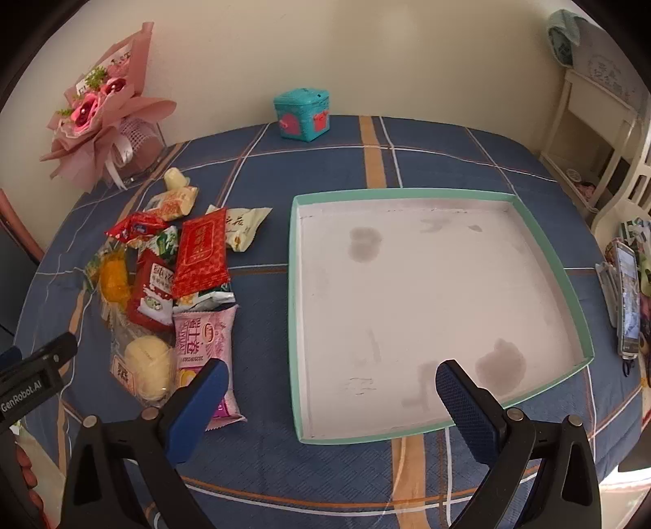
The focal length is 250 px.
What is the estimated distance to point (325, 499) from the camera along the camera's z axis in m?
0.133

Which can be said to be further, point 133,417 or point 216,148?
point 216,148

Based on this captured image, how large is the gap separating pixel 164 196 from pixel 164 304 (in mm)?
189

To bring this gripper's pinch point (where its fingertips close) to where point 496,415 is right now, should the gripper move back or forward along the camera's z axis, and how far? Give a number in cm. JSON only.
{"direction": "back", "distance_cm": 6.8}

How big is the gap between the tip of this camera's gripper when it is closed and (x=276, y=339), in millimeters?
90

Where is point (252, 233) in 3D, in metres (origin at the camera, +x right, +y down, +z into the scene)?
(-0.083, -0.057, 0.254)

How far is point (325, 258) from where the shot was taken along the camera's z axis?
0.244m

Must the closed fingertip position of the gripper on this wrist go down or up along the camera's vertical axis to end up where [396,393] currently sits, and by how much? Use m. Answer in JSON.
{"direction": "down", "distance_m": 0.045}

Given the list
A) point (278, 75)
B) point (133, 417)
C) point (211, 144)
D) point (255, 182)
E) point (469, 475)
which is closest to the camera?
point (469, 475)

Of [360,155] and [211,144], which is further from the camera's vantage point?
[211,144]

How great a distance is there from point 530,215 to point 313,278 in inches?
11.17

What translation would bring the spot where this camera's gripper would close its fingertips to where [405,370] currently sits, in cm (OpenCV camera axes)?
(5.9, 3.0, 5.6)

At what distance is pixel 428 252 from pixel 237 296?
0.196 meters

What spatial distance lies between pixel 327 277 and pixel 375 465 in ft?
0.550

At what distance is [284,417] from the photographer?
0.562 feet

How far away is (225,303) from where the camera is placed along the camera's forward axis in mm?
224

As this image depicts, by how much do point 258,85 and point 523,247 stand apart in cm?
54.8

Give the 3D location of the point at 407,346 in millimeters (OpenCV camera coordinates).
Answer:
(63, 49, 195)

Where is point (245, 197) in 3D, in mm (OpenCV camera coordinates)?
(-112, -118, 305)

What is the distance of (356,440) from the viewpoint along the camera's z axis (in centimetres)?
14.9

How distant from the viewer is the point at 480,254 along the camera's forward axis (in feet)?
0.781

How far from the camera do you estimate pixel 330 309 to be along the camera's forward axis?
8.50 inches

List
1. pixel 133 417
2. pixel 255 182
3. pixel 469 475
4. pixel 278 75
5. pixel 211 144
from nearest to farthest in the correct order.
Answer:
pixel 469 475, pixel 133 417, pixel 255 182, pixel 278 75, pixel 211 144

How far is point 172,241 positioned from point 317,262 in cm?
17.0

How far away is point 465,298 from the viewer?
0.213 metres

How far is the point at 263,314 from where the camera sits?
219mm
